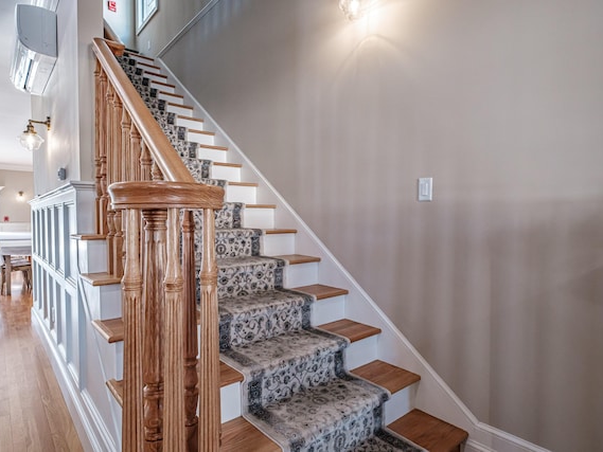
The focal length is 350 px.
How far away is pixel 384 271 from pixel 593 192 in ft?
3.29

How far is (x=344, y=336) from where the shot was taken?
6.07 ft

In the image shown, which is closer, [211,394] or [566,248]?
[211,394]

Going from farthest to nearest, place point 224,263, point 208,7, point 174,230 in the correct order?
point 208,7 > point 224,263 > point 174,230

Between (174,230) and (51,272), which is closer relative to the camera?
(174,230)

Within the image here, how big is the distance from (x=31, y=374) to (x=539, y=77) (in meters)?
3.63

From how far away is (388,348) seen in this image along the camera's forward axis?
1.93 metres

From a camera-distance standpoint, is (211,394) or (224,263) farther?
(224,263)

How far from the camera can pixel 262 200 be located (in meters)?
2.86

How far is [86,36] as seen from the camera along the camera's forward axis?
1977 mm

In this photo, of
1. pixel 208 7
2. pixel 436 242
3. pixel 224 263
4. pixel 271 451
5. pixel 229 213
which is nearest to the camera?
pixel 271 451

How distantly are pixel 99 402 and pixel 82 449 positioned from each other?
392mm

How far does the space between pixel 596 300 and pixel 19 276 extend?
9115 mm

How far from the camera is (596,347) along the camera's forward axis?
126 centimetres

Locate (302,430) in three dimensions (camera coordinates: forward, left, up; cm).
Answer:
(133, 0, -78)

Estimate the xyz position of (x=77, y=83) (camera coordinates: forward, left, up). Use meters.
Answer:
(1.97, 1.26, 0.81)

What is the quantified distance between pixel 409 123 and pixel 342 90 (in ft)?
1.89

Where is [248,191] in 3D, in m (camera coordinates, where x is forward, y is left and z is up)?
(2.87, 0.44, 0.29)

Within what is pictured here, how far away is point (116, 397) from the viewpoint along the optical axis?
1.27m

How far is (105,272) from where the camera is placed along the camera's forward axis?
5.74ft

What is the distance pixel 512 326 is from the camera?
4.80 ft

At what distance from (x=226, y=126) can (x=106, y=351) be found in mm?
2376

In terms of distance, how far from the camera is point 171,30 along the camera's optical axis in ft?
14.4
